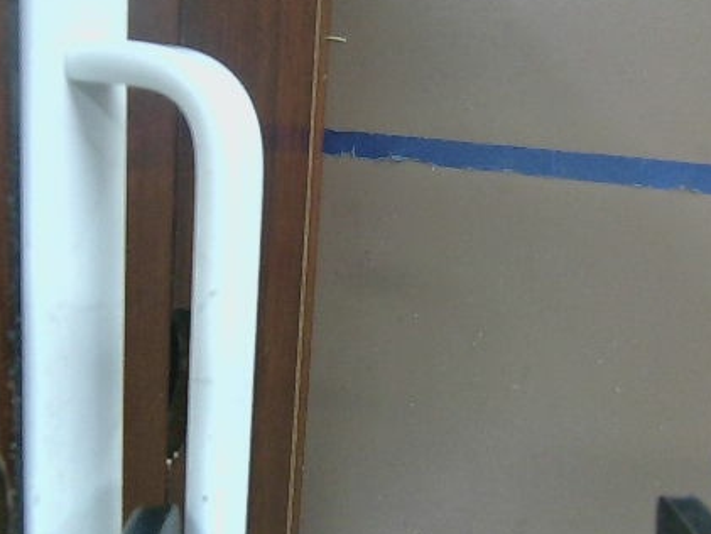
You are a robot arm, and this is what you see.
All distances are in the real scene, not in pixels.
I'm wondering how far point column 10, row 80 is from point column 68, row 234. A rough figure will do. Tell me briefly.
Close to 1 in.
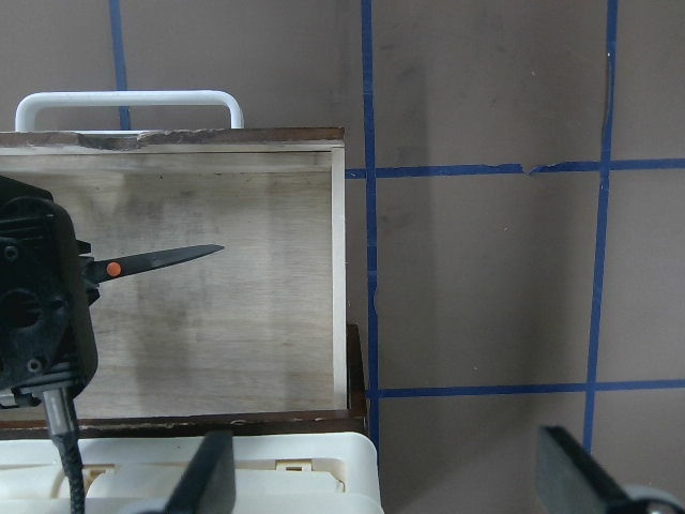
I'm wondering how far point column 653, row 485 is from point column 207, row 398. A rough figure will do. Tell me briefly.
Close to 20 in.
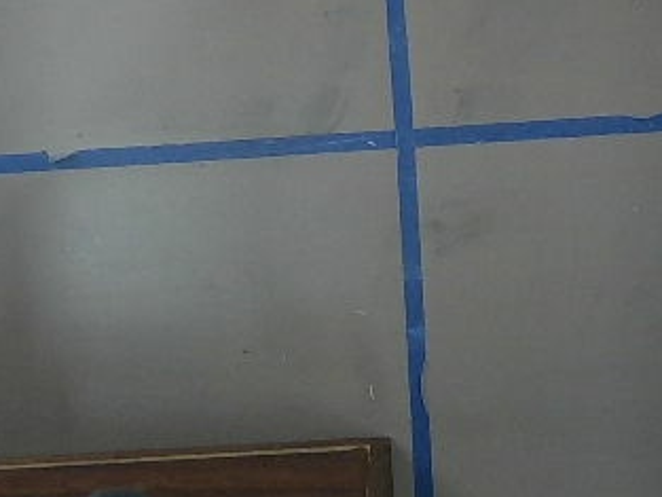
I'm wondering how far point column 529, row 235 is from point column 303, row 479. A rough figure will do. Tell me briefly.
Close to 7 in.
